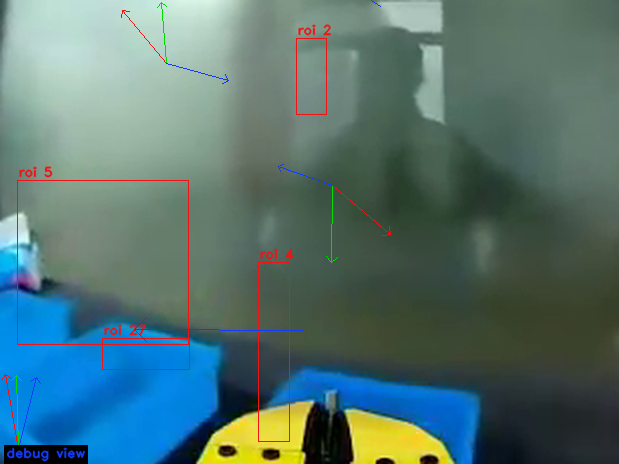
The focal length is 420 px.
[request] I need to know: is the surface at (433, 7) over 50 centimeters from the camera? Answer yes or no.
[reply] no
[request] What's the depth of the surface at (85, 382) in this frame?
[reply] 29.9 centimeters
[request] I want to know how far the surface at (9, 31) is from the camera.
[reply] 60.7 centimeters
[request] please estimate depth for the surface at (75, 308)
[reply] 50.6 centimeters
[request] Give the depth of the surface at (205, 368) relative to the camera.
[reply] 28.9 centimeters
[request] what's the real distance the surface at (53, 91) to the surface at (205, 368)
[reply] 53.3 centimeters
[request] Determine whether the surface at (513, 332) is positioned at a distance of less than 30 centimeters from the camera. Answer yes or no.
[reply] no
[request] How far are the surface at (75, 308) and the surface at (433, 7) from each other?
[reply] 55.6 centimeters
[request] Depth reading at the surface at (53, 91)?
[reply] 56.1 centimeters
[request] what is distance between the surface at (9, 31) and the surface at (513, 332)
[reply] 95.1 centimeters
